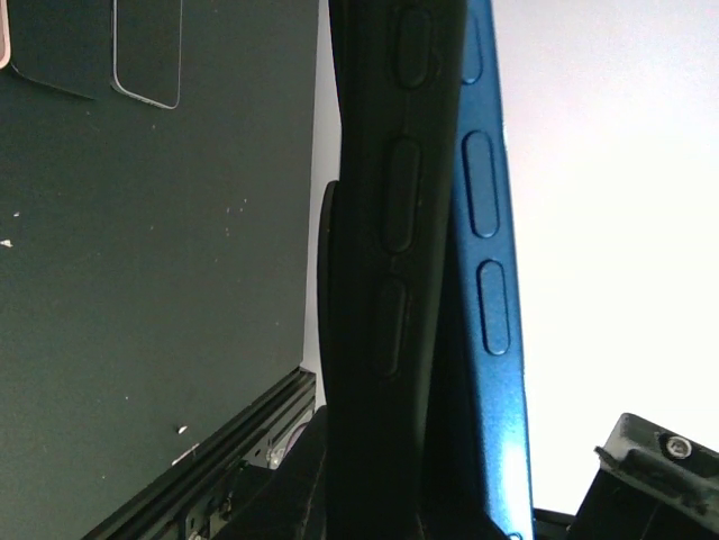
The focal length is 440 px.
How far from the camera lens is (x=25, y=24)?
9.84 inches

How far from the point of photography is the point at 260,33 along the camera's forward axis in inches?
20.41

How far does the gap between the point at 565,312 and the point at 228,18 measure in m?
0.617

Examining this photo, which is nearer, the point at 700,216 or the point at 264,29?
the point at 264,29

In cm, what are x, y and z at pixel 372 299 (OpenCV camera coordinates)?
(0.1, 0.3, 4.9)

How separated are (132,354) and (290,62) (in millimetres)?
446

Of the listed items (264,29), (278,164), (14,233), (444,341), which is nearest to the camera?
(444,341)

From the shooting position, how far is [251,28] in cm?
49.8

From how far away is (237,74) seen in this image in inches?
18.90

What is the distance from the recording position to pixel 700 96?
618 millimetres

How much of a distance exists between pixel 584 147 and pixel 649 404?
41.2 cm

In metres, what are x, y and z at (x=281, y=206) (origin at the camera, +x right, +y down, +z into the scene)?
(-0.112, -0.094, 0.623)

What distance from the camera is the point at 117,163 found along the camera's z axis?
0.330 metres

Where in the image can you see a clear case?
(146, 50)

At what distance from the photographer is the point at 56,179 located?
0.924 ft

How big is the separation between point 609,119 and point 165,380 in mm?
686

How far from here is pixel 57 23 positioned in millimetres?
268

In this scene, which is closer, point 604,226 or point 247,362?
point 247,362
